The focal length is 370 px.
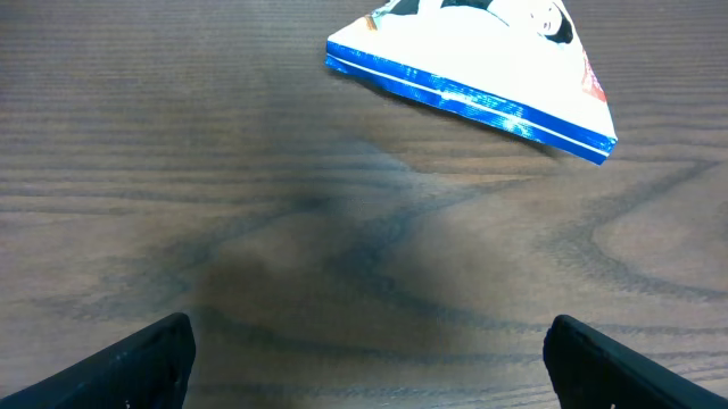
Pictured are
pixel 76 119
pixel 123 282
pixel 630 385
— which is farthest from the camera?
pixel 76 119

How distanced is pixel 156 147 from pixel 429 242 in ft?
0.47

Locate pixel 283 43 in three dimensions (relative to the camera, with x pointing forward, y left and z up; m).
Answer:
(0.210, 0.047, 0.092)

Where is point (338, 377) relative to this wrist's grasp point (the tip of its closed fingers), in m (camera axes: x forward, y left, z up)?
(0.061, 0.011, -0.039)

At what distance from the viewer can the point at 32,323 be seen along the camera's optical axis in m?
0.15

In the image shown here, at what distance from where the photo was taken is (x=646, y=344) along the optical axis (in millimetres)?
170

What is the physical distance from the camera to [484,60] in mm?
165

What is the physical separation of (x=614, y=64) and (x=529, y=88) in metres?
0.10

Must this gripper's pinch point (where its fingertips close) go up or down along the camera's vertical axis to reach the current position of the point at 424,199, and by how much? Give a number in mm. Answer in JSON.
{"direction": "up", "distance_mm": 37}

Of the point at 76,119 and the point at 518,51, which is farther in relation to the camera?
the point at 76,119

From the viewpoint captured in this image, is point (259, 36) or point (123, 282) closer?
point (123, 282)

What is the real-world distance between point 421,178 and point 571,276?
87 millimetres

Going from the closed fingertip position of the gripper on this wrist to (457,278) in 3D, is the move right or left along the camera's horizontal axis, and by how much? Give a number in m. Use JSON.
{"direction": "right", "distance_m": 0.044}

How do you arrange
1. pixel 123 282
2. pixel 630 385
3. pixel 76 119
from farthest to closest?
pixel 76 119 → pixel 123 282 → pixel 630 385

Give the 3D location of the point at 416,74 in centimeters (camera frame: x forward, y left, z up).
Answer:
(17.2, -2.3, 6.1)

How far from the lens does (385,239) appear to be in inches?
6.98

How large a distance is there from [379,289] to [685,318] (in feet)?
0.49

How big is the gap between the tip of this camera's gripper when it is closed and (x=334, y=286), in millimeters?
74

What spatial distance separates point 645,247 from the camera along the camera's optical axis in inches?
7.33

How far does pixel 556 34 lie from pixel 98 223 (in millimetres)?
225

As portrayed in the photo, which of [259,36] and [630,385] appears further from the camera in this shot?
[259,36]

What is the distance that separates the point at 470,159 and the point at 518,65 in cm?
5.1

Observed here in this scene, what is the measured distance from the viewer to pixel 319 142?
0.19m

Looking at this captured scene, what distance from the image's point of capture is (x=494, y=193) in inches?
7.46

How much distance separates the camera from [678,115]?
216 mm

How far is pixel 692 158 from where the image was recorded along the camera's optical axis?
0.676 ft

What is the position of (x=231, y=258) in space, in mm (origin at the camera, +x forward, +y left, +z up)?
(168, 62, -24)
